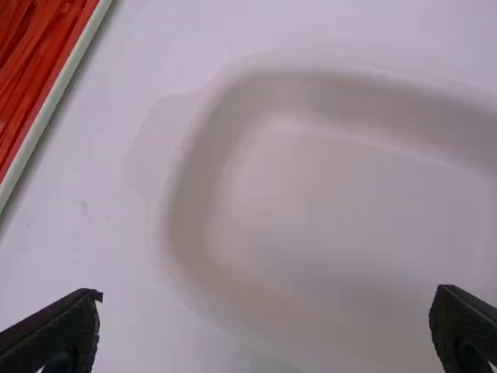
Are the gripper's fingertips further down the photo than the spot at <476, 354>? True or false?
False.
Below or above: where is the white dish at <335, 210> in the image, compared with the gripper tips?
Above.
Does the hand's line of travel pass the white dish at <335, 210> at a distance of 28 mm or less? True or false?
False.
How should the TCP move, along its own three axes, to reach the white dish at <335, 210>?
39 mm to the right; 30 mm down; 101 mm forward.
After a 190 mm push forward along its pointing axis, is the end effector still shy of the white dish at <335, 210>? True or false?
False.
